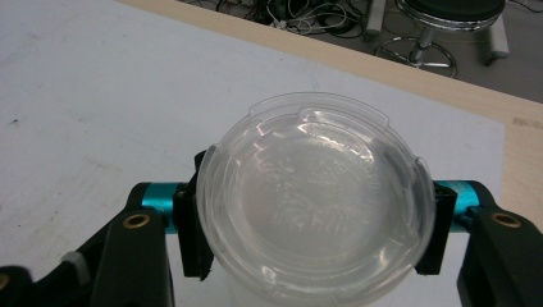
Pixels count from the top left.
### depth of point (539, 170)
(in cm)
27.1cm.

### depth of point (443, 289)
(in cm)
21.4cm.

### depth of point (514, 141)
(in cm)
29.2cm.

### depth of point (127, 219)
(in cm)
6.7cm.

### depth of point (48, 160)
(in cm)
28.5cm.

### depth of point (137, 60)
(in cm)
37.3cm.

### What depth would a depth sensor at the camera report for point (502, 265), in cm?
5.3cm.

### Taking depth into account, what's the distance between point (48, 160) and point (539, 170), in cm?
49.3cm.

